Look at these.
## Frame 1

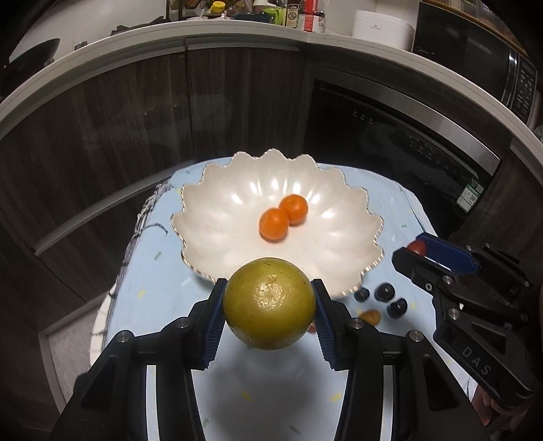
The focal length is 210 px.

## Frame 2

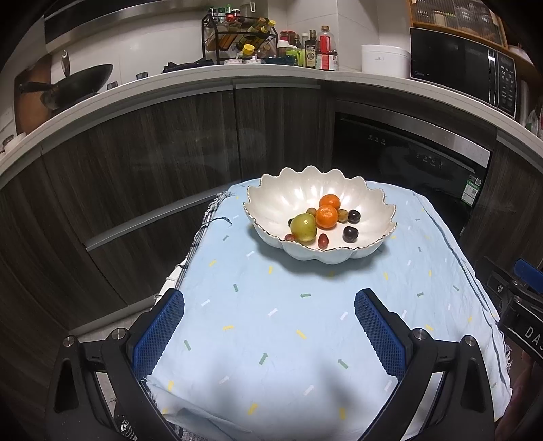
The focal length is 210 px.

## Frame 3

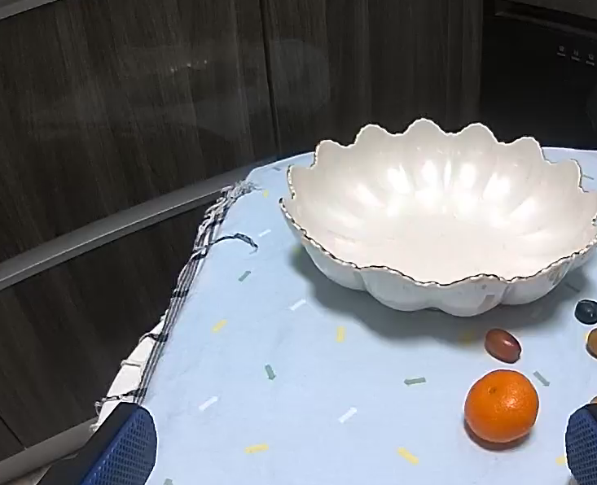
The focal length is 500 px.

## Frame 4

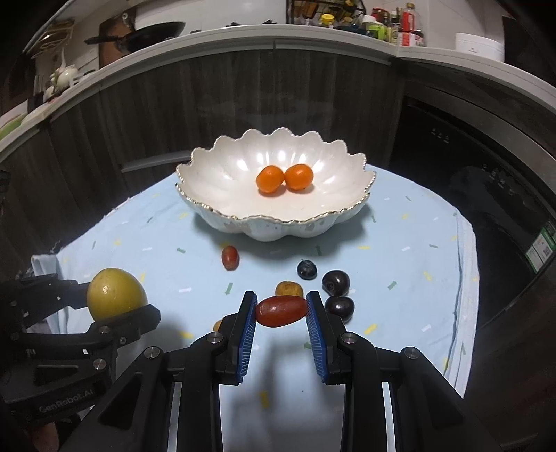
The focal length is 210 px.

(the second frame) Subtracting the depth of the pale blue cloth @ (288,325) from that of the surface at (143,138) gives 18.8 cm.
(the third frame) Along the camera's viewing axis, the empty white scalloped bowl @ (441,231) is 46.5 cm out.
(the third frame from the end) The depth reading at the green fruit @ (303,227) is 33.8 cm.
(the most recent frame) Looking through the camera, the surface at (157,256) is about 24.5 cm away.
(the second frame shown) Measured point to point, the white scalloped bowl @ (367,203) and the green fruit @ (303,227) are 17.9 cm apart.
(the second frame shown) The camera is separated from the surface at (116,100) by 32.5 cm.
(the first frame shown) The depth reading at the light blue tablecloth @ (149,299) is 23.1 cm.
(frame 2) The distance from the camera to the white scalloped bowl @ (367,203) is 41.0 cm.
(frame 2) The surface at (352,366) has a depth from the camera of 19.6 cm.
